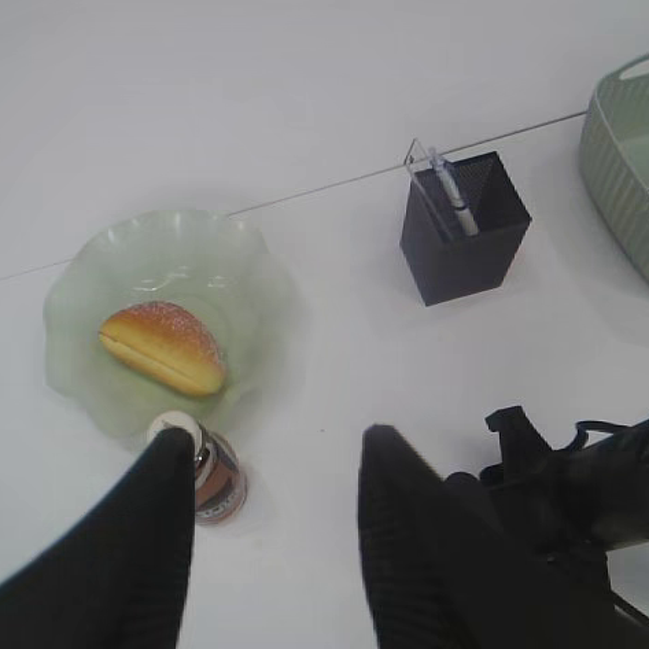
Input: The bread width (cm)?
Output: 6.2 centimetres
Input: wondering how long the bread is
Report lengths in cm.
Output: 10.9 centimetres
Input: How far does the coffee bottle lie from the point of view of this shot (cm)?
Output: 44.3 centimetres
Input: Please give distance of the plate near (x=98, y=299) from the bread near (x=162, y=347). Report lengths in cm.
Output: 10.0 centimetres
